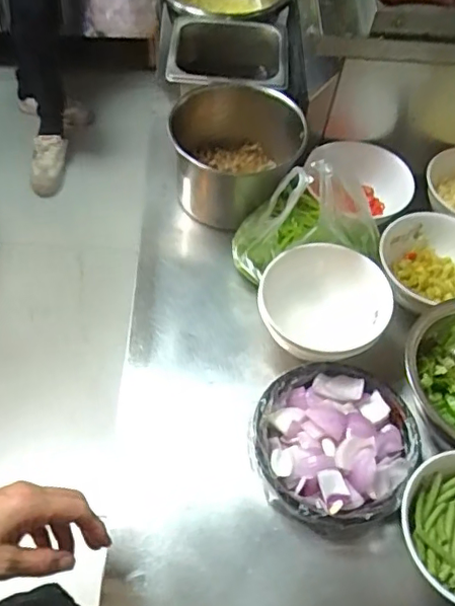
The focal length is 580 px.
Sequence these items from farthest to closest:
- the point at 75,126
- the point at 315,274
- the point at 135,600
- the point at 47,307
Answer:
the point at 75,126, the point at 47,307, the point at 315,274, the point at 135,600

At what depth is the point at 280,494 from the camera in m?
0.568

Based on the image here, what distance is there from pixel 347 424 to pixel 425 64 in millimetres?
457

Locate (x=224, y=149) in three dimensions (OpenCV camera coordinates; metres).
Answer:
(-0.005, -0.236, 0.906)

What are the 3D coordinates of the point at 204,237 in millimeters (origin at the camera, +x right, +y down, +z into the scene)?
(-32, -89, 802)

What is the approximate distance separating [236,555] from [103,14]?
200.1cm

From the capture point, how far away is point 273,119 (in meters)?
0.853

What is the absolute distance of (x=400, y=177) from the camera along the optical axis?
83.0 cm

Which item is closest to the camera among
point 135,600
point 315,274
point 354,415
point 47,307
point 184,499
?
point 135,600

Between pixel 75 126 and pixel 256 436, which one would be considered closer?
pixel 256 436

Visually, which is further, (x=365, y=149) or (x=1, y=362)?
(x=1, y=362)

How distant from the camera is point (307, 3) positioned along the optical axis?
88.2 cm

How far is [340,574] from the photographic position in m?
0.574

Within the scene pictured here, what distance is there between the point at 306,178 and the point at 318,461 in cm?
29.4

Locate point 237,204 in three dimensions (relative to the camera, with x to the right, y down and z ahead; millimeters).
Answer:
(13, -128, 763)

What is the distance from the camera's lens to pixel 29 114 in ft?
7.425

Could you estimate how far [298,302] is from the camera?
70.4cm

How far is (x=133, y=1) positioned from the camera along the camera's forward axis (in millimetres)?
2005

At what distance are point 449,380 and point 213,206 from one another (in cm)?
36.0

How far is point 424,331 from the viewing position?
0.668 metres

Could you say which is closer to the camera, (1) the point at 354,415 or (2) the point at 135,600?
(2) the point at 135,600

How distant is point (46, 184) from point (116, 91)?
64.3cm

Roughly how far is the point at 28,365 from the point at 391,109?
1275 mm
